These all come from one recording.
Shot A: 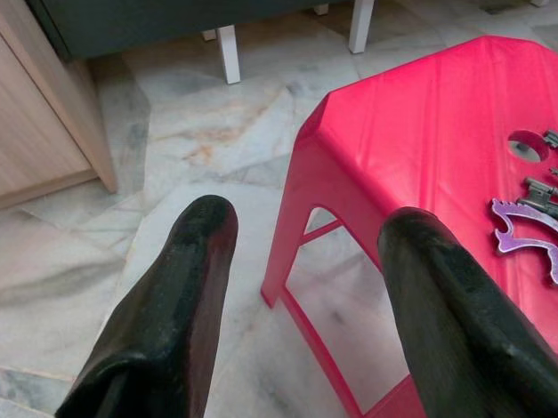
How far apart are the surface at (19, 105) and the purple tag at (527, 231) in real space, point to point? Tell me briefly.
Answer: Roughly 69.3 centimeters.
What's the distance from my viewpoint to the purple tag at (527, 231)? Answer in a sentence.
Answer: The camera is 22.3 centimeters from the purple tag at (527, 231).
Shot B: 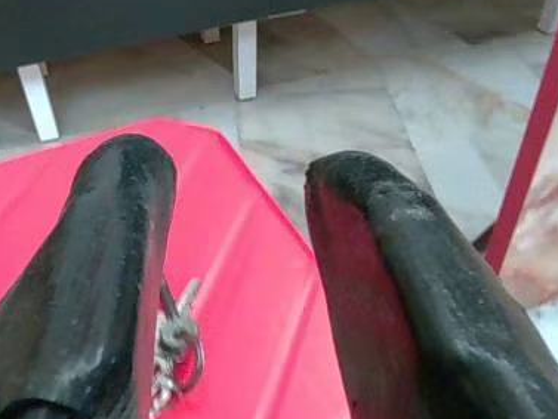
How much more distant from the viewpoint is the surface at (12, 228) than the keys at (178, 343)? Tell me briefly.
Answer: Around 5.2 centimeters deeper.
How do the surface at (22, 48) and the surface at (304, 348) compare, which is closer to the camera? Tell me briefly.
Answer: Going with the surface at (304, 348).
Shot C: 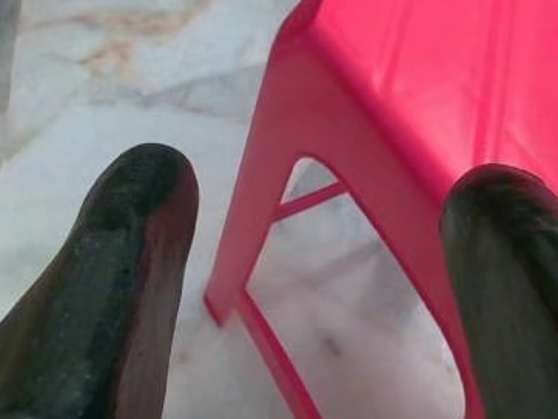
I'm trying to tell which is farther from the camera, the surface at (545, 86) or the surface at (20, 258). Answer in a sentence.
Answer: That's the surface at (20, 258).
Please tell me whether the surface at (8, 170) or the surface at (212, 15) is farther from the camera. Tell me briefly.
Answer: Probably the surface at (212, 15).
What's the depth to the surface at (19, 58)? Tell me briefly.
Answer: About 84.3 centimeters.
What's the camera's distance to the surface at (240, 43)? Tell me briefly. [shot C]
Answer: Roughly 88.6 centimeters from the viewpoint.
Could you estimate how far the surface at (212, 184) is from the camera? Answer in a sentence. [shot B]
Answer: It's 37.8 centimeters away.
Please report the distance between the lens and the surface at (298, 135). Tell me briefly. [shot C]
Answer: Around 33.6 centimeters.
